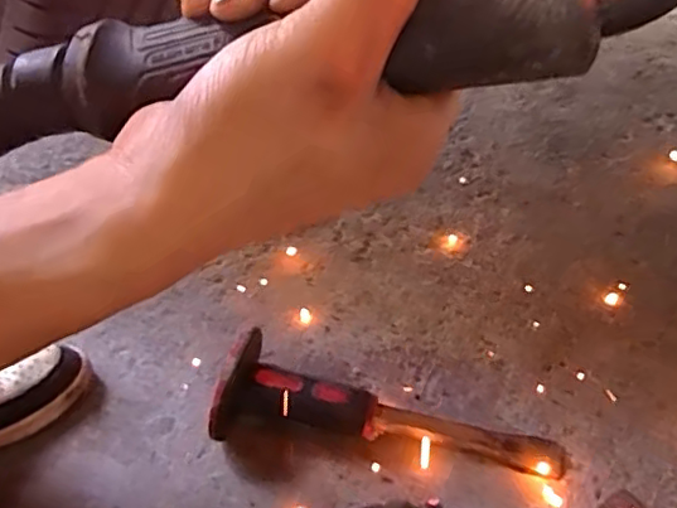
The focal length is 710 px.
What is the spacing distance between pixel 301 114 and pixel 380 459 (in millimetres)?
365

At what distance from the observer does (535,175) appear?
2.606 feet

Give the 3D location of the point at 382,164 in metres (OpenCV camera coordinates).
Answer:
(0.013, -0.027, 0.218)

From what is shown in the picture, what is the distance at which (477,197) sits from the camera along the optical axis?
76.6cm

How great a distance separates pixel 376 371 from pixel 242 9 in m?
0.391

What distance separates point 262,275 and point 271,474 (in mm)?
222

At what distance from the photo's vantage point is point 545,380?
0.561 m

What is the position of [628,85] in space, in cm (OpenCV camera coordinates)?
(38.8, -22.5, 96.2)

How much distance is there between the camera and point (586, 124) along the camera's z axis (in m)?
0.883

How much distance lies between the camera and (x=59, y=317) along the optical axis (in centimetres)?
21.0

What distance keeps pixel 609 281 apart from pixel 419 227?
19.0 cm

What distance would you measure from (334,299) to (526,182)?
278 millimetres

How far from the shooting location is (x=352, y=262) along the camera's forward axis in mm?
689

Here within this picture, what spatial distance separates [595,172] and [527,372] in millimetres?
326

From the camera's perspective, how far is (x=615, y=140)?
0.852 meters

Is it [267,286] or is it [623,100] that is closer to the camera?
[267,286]

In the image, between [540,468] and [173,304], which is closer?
[540,468]

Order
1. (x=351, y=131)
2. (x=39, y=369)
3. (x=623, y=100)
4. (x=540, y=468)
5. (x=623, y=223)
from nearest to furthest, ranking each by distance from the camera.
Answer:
(x=351, y=131) < (x=540, y=468) < (x=39, y=369) < (x=623, y=223) < (x=623, y=100)

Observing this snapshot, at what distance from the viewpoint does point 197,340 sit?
603 millimetres

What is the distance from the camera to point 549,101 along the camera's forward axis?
92.9 cm

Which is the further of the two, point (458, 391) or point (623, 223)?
point (623, 223)

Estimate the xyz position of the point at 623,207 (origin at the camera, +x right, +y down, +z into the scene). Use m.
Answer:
(0.296, -0.048, 0.743)

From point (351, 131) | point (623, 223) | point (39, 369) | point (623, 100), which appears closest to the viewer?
point (351, 131)
